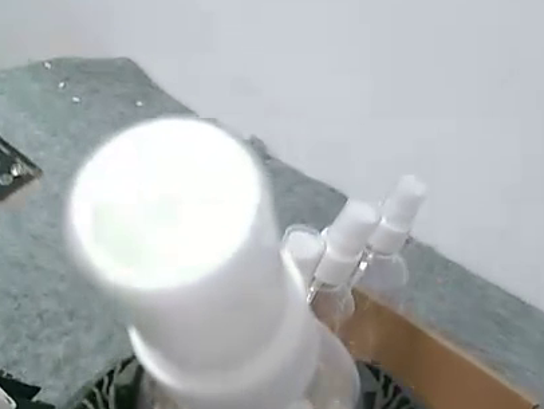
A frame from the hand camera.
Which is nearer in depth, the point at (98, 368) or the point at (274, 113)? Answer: Pretty sure it's the point at (98, 368).
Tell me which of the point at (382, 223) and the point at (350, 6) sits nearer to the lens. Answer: Closer: the point at (382, 223)
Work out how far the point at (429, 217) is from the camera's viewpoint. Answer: The depth is 21.2 inches.
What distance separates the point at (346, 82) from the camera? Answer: 22.2 inches.
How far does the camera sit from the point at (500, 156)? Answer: Roughly 19.1 inches from the viewpoint.
